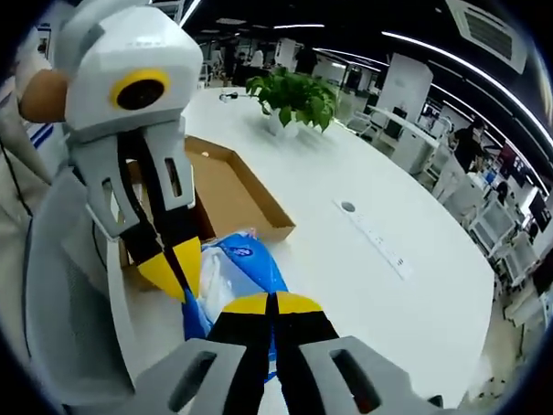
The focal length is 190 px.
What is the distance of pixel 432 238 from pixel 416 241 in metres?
0.112

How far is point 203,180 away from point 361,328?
0.418m

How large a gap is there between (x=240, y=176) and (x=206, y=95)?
1146mm

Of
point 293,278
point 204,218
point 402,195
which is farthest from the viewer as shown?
point 402,195

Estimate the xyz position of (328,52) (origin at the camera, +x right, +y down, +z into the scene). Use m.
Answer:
(1.699, -4.962, 4.531)

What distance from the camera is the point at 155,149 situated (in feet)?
0.345

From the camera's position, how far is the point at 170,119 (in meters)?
0.104

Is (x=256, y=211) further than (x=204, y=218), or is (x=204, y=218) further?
(x=256, y=211)

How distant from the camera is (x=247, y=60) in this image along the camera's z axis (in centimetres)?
475.4

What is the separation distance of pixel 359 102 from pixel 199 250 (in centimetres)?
584.9

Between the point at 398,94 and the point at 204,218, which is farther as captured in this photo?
the point at 398,94

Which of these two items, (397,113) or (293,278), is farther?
(397,113)

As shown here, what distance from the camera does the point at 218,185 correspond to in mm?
398

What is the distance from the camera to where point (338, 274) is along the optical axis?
0.354m

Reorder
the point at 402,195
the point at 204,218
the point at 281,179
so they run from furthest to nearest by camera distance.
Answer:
the point at 402,195, the point at 281,179, the point at 204,218

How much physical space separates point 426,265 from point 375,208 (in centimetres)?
23.8

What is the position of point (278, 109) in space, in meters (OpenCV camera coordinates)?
(0.008, -0.376, 0.671)

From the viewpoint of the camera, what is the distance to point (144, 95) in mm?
61

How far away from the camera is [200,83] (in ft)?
4.378

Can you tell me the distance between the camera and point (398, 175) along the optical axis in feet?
2.502

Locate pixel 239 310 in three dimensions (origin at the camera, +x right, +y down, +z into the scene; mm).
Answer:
(-18, 50, 83)

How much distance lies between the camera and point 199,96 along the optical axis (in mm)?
1180

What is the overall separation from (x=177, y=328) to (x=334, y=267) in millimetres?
311
